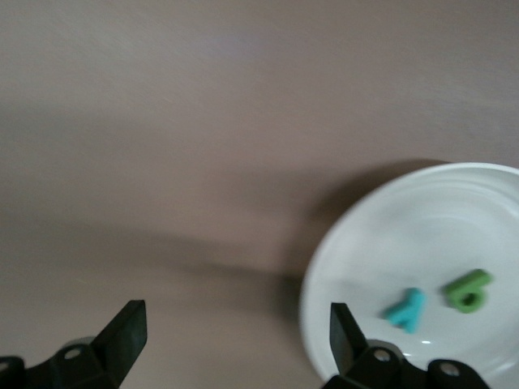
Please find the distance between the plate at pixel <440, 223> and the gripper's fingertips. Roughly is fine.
Distance is 15 cm.
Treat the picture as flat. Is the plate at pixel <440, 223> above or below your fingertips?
In the picture, the plate at pixel <440, 223> is above the fingertips.
